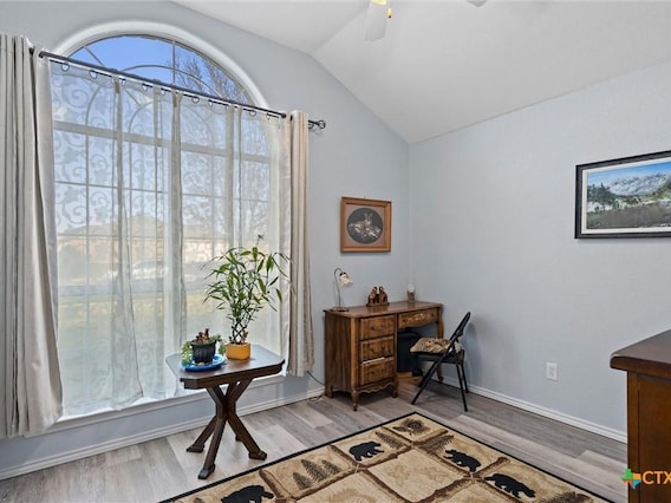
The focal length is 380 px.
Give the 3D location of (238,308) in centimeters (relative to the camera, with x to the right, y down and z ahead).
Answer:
(-60, 36, 239)

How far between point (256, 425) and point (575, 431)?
7.28ft

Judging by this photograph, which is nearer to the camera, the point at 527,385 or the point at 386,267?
the point at 527,385

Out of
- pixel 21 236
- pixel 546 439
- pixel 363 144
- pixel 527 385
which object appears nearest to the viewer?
pixel 21 236

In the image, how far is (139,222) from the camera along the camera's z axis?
8.00 ft

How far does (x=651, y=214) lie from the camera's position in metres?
2.30

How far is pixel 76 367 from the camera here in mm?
2273

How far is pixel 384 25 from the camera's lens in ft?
7.21

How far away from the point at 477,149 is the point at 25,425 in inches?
143

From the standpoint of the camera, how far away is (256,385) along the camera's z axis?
2999 mm

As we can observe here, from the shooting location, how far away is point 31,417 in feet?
6.75

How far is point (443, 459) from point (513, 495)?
0.42 metres

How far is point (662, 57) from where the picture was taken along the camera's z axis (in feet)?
7.36

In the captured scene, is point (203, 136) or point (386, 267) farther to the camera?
point (386, 267)

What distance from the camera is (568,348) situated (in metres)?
2.72

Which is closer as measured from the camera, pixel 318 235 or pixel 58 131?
pixel 58 131

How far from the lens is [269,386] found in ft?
10.1

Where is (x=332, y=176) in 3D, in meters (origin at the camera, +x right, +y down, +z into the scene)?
(-0.02, -0.67, 3.41)

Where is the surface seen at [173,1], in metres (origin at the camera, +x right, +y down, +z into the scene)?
(-1.11, -1.72, 2.65)

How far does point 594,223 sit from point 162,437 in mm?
3251

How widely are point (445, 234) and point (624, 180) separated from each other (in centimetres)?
148

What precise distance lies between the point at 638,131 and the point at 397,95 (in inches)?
71.6

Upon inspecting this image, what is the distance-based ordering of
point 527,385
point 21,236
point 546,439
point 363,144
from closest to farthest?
point 21,236
point 546,439
point 527,385
point 363,144
